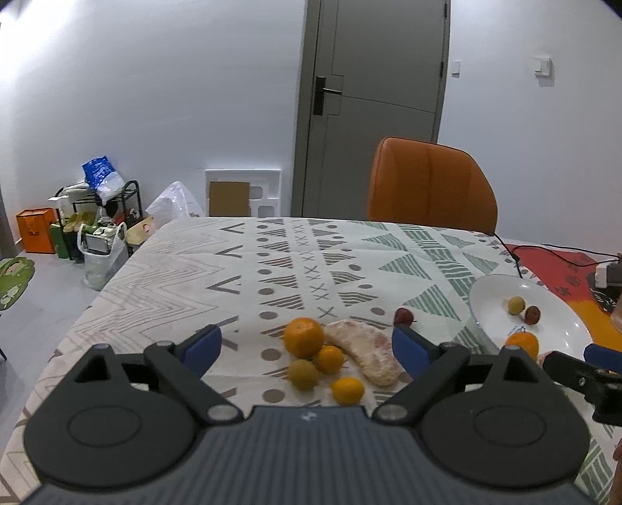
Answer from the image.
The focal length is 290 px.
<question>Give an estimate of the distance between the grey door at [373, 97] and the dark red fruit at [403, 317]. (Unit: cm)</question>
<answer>159.8cm.</answer>
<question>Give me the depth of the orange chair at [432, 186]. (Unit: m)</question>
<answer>0.827m.</answer>
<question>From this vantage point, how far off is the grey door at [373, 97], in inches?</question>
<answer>58.9in.</answer>
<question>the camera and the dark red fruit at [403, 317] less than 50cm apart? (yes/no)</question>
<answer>Yes.</answer>
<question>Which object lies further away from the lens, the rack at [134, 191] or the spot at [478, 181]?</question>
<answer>The rack at [134, 191].</answer>
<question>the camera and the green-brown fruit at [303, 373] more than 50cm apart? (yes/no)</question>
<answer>No.</answer>
